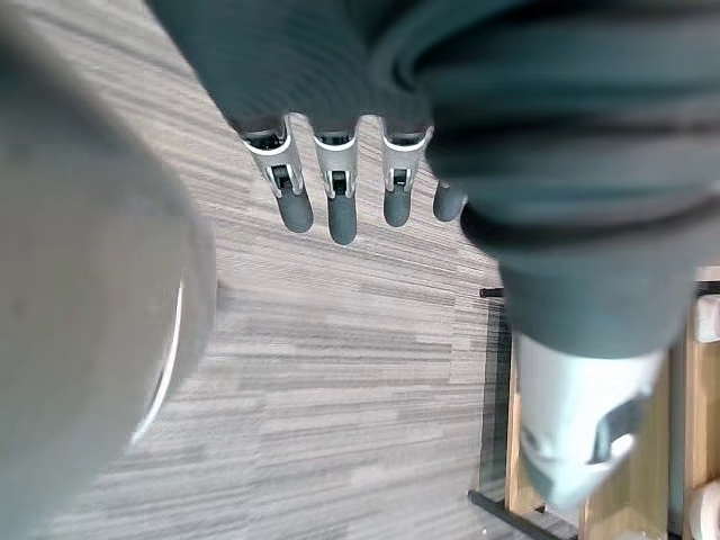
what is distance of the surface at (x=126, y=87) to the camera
482 mm
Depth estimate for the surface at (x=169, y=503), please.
500 mm
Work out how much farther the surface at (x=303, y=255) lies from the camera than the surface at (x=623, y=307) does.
592 mm
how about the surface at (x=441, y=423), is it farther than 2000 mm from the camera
no
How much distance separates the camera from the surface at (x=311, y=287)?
654 mm
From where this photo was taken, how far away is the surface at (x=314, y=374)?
656 mm
